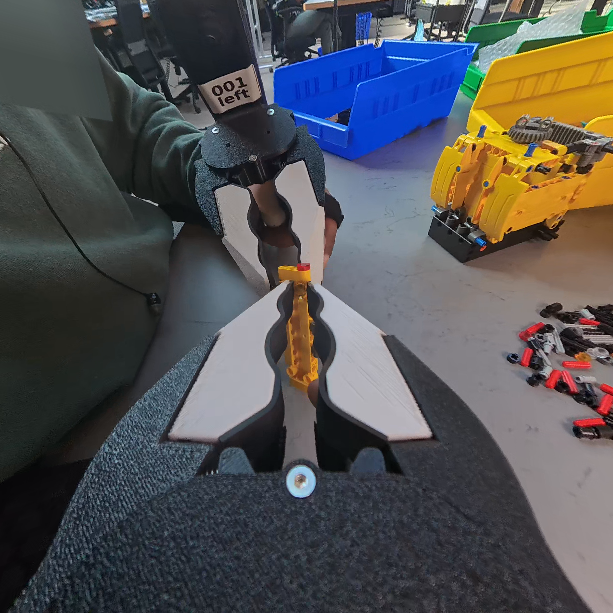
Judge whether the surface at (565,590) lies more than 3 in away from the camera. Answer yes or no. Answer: No
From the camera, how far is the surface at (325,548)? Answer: Roughly 1.7 in
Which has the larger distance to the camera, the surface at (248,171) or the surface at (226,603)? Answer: The surface at (248,171)
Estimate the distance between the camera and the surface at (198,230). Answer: Roughly 14.0 in
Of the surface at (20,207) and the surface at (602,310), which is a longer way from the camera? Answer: The surface at (602,310)
